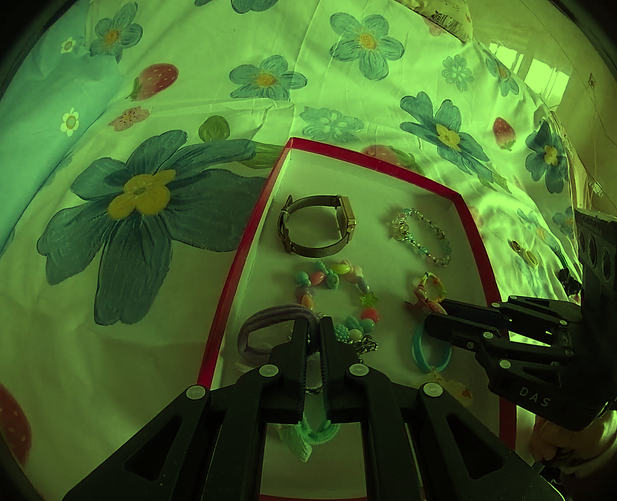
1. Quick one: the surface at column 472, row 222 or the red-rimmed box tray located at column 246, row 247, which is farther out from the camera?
surface at column 472, row 222
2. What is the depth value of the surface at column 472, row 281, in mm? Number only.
194
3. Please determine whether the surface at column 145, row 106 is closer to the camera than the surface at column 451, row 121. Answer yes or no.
yes
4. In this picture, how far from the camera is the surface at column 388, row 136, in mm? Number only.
368
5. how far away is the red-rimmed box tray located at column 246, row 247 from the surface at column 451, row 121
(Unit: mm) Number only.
631
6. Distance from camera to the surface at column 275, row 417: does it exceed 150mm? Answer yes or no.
no
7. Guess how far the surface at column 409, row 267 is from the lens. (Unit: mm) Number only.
191
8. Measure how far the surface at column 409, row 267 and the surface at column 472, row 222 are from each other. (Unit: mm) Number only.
108
